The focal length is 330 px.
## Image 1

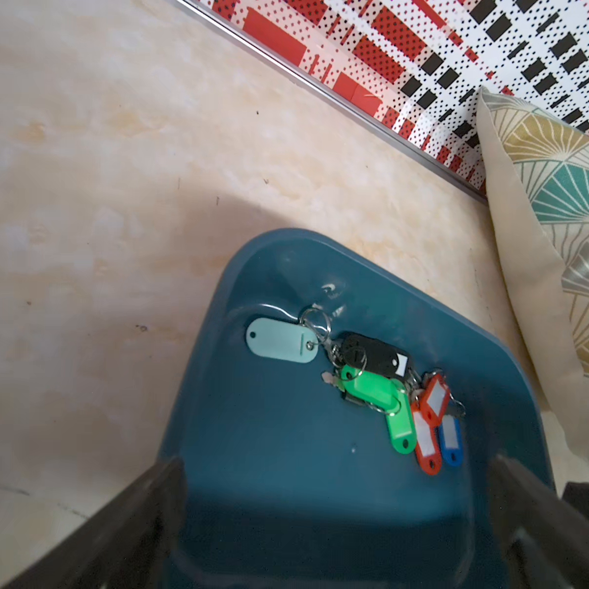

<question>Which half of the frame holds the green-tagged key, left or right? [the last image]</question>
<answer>right</answer>
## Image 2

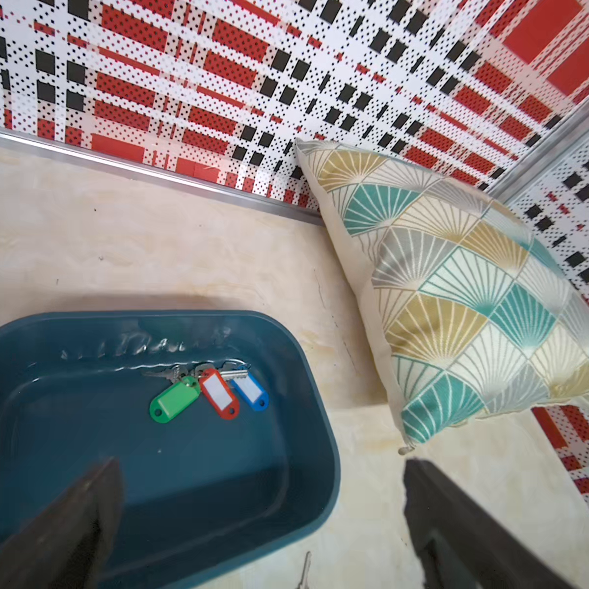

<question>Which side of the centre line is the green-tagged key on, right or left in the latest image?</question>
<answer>left</answer>
